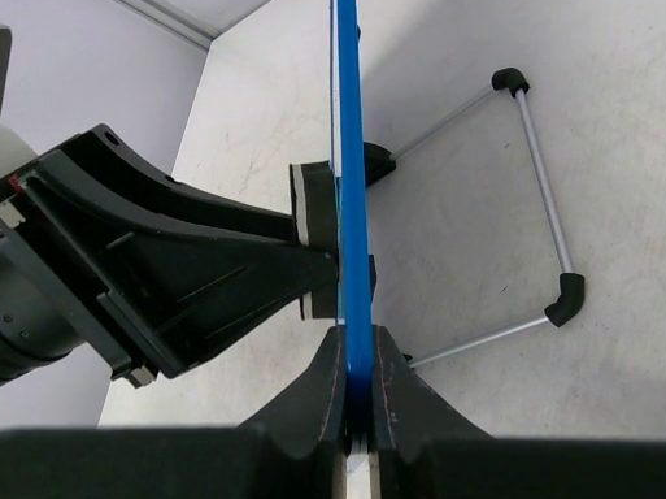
Quick one: depth of the spot at x=92, y=147? Measure in cm. Number only.
23.0
Along the viewing direction, how far away is the spot at x=103, y=63? Measure in cm. Number only.
75.4
what's the real distance the spot at x=173, y=263 to the spot at x=396, y=1
Measure in cm. Number only.
32.0
Can you see whether the spot at x=8, y=178 or the spot at x=400, y=1 is farther from the camera?
spot at x=400, y=1
How far is it from the spot at x=8, y=178 over to the spot at x=103, y=63? Measure in cm. Number only.
64.0
What's the depth of the spot at x=396, y=1 in this frame? Measure in cm. Number only.
42.4
